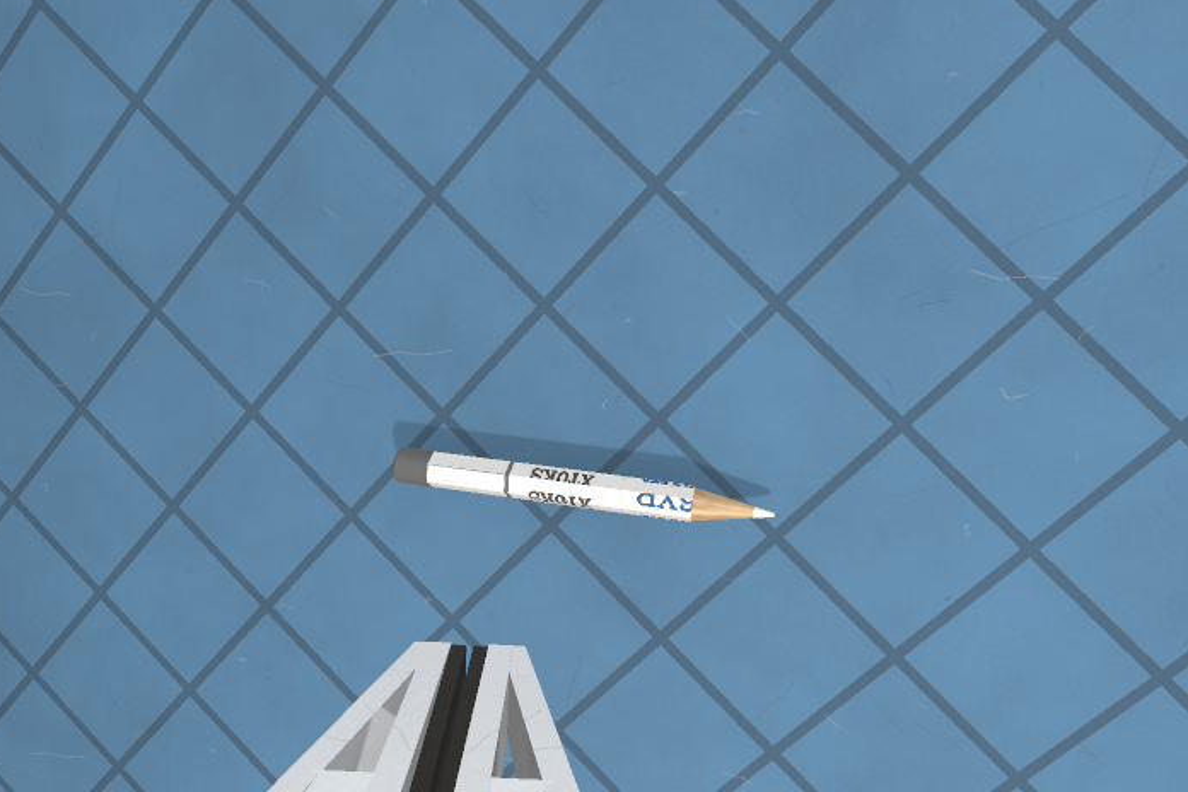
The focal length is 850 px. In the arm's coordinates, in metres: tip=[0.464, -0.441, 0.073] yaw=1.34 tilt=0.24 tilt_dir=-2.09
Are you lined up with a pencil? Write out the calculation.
Pencil: at (567, 487)
Going straight down, the gripper lands at: (656, 423)
Offset right in the image ≈ -0.022 m
Offset up in the image ≈ -0.017 m
Image right, in the arm's axes = (cos(yaw), sin(yaw)) = (cos(1.34), sin(1.34)) = (0.229, 0.973)
Image up, in the arm's axes = (-sin(yaw), cos(yaw)) = (-0.973, 0.229)
Move = offset right * image right + offset up * image up = -0.022 * (0.229, 0.973) + (-0.017) * (-0.973, 0.229) = (0.012, -0.025) m
New position = tip + move = (0.464, -0.441) + (0.012, -0.025) = (0.476, -0.466) m
Length of the move = sqrt(0.012^2 + (-0.025)^2) = 0.028 m
Lined up (within 0.02 m)? 0.028 >= 0.02, so no
